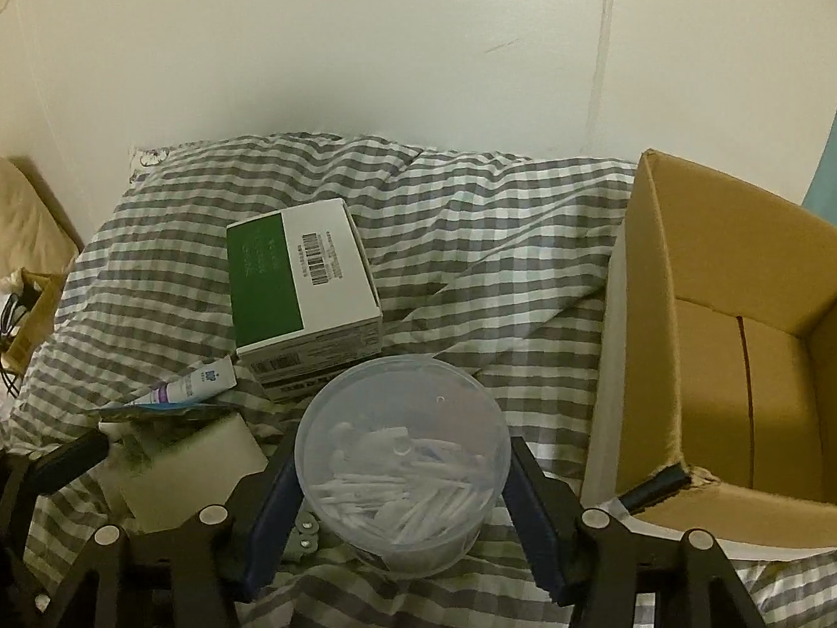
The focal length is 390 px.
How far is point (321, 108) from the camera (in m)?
0.337
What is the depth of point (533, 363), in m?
0.223
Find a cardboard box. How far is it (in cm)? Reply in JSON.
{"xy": [306, 309], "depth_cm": 18.1}
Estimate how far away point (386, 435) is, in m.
0.103
